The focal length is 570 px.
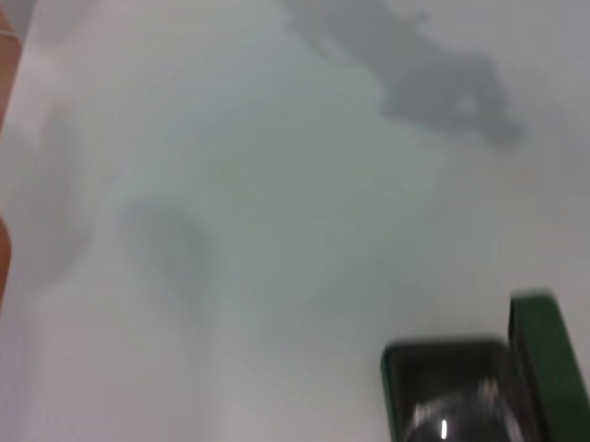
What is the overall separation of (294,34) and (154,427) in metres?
0.255

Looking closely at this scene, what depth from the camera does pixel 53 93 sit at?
1.150ft

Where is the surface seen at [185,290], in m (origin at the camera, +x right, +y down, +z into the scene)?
(-0.055, 0.035, 0.291)

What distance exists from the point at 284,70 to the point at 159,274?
0.155m

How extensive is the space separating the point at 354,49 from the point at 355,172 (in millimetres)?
96

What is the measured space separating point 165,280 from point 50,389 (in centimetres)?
7.1

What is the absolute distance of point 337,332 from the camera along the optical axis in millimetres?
282

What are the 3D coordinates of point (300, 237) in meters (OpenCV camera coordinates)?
(0.003, 0.009, 0.307)

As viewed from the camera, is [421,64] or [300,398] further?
[421,64]

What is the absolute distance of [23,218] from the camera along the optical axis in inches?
12.18

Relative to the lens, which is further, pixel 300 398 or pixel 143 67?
pixel 143 67

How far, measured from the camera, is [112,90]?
353 mm

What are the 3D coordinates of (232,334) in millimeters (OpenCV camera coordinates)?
(-31, 56, 280)

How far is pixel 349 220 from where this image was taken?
313 mm

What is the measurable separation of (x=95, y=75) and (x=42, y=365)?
0.181m

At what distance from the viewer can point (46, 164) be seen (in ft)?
1.070

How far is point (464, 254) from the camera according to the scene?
0.304 meters

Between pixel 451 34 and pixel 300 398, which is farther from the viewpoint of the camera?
pixel 451 34

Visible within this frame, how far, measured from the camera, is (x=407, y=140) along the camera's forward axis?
340 mm

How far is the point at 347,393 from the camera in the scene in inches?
10.57

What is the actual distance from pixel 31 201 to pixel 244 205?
0.114m
